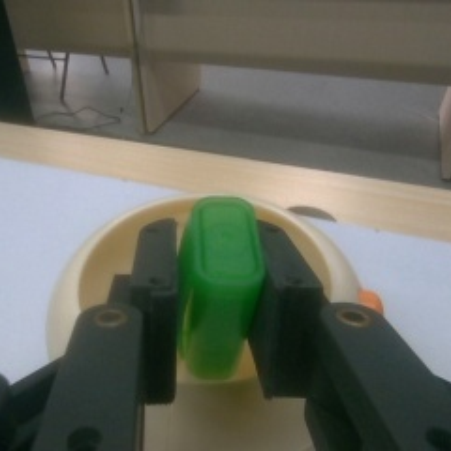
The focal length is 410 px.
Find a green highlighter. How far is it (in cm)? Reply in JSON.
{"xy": [222, 264], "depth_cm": 8.3}
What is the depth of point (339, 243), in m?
0.277
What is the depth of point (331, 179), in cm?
36.0
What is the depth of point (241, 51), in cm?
140.8
